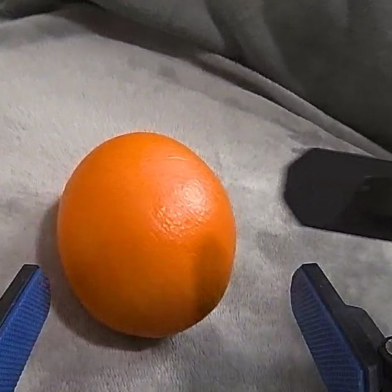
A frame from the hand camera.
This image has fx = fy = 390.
> What width must the gripper clear to close on the orange seen at 146,234 (centimetres)?
approx. 6.0 centimeters
> What's the depth to the orange seen at 146,234 (centimetres)?
approx. 11.1 centimeters
